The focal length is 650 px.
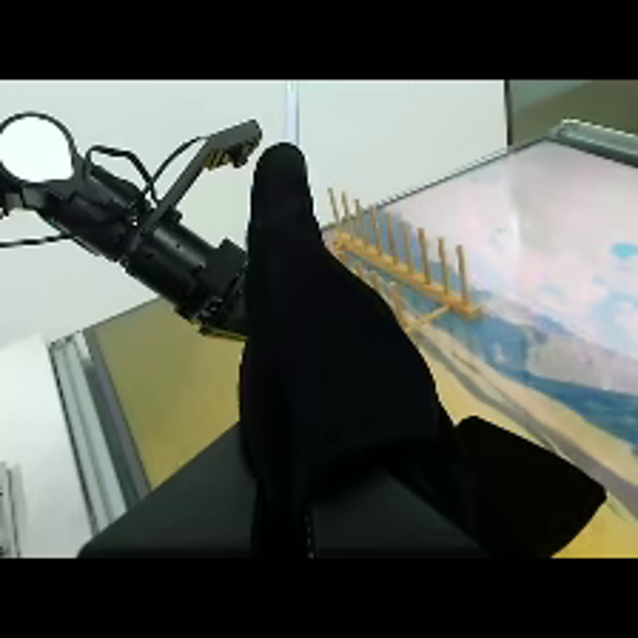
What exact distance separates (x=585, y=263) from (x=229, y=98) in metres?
0.587

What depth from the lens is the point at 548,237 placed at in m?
0.957

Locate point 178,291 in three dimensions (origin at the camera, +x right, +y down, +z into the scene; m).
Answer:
(-0.086, -0.054, 0.574)

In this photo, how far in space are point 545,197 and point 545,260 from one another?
8.31 inches

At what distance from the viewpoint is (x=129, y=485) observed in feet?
2.510

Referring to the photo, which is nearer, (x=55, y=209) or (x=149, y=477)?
(x=55, y=209)

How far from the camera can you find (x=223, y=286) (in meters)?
0.567

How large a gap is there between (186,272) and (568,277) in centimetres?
54.5

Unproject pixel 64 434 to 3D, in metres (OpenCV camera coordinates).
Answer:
(-0.287, 0.110, 0.885)

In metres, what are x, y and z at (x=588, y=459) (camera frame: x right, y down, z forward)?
(0.293, 0.101, 0.616)

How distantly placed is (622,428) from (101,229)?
520 millimetres

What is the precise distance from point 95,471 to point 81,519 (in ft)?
0.260

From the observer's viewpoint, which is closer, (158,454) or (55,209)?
(55,209)

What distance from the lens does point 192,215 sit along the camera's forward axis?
3.638 ft

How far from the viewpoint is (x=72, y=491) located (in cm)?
78.1

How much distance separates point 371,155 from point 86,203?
73.1 centimetres

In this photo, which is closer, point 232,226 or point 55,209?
point 55,209

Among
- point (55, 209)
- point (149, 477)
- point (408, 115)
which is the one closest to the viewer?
point (55, 209)

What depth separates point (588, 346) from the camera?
2.420 feet

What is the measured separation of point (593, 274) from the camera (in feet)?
2.790

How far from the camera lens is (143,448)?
0.818 metres

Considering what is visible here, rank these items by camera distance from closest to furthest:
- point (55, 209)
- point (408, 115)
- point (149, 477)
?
point (55, 209) → point (149, 477) → point (408, 115)

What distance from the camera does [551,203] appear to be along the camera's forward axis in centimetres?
104.1
